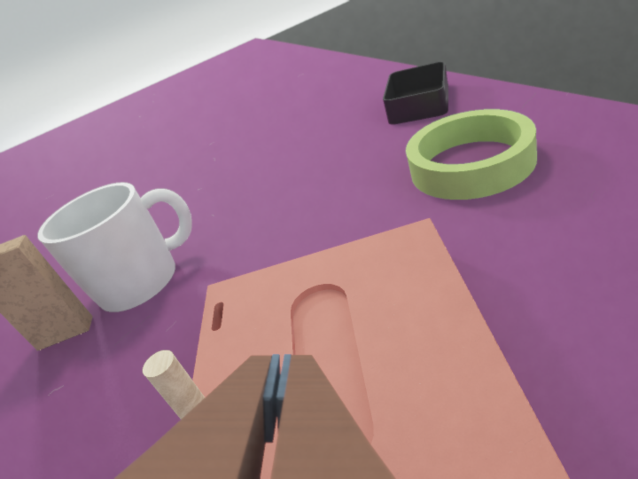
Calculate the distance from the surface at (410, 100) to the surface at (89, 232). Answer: 31.0 cm
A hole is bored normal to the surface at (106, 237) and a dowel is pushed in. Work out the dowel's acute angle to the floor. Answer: 0°
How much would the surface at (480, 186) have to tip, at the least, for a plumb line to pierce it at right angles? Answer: 90°
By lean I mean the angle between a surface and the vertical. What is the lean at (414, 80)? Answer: 0°
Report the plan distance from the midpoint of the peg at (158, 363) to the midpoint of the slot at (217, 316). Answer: 9.4 cm
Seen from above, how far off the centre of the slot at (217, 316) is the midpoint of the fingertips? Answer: 14.7 cm
